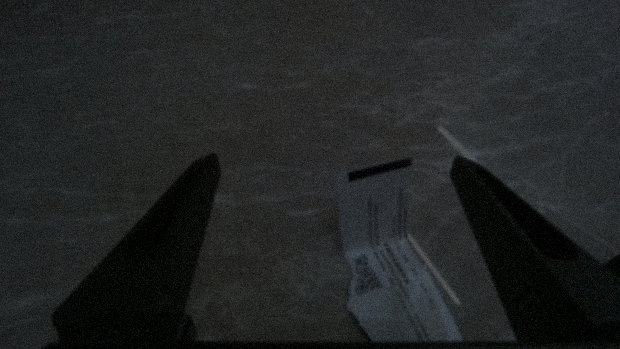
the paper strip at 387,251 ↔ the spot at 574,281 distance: 0.10 meters
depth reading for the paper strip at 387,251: 0.16 meters
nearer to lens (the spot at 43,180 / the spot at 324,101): the spot at 43,180
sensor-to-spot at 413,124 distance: 0.23 meters
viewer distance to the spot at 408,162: 0.14 meters
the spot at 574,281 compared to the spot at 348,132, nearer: the spot at 574,281
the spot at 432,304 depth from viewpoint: 0.14 meters
